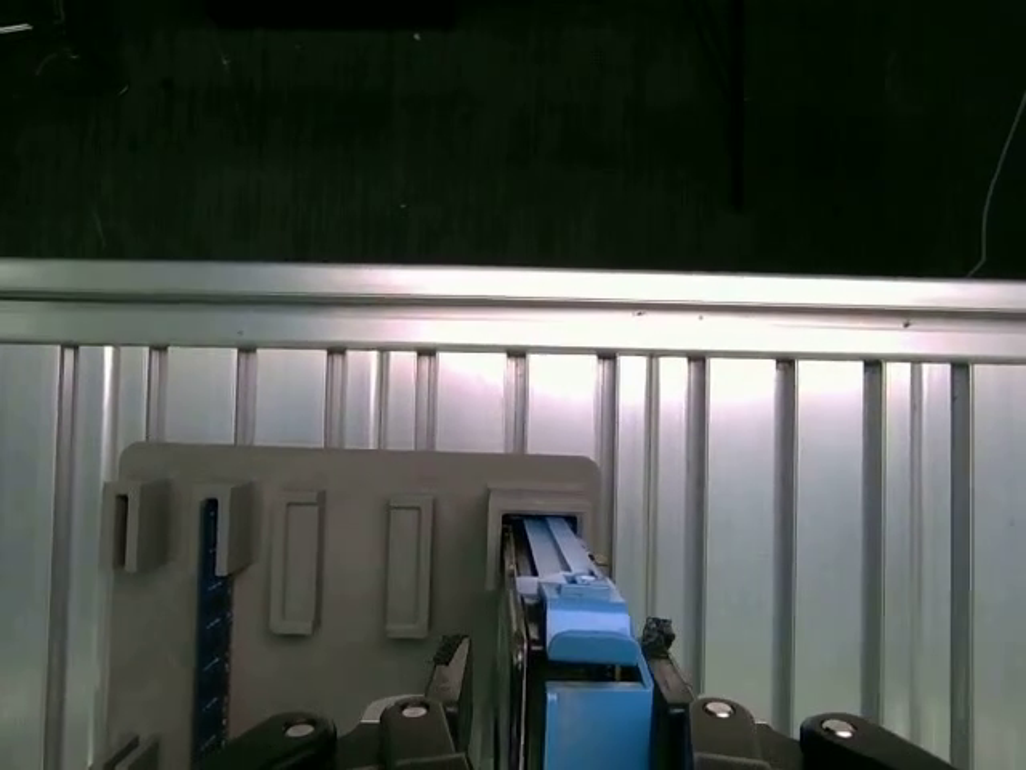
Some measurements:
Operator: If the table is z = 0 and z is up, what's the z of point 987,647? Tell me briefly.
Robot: Point 987,647 is 0.0 in above the table.
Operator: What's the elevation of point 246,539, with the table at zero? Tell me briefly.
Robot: Measured up from the table, point 246,539 is at 0.6 in.
